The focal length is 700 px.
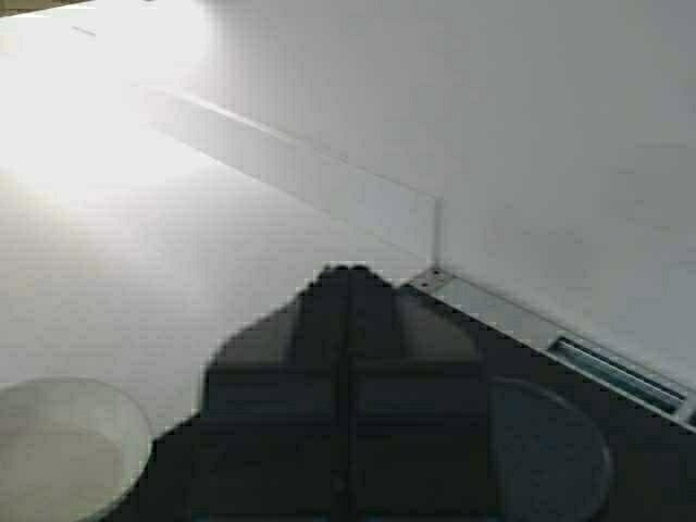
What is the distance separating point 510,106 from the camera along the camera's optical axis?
70.0 centimetres

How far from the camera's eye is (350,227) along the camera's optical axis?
2.959 ft

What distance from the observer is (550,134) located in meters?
0.677

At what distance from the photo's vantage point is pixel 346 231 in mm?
903

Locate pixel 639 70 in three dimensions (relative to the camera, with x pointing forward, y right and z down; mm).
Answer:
(594, 224, -148)

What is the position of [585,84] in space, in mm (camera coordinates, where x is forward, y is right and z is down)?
(634, 189, -145)

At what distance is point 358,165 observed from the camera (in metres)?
0.889

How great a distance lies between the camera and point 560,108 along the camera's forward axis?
26.01 inches

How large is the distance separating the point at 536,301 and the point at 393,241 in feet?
0.685

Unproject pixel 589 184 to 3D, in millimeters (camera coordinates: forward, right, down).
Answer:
(665, 202, -56)

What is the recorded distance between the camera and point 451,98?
74.8 cm

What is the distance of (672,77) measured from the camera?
1.895ft

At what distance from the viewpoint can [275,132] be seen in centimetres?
99.1
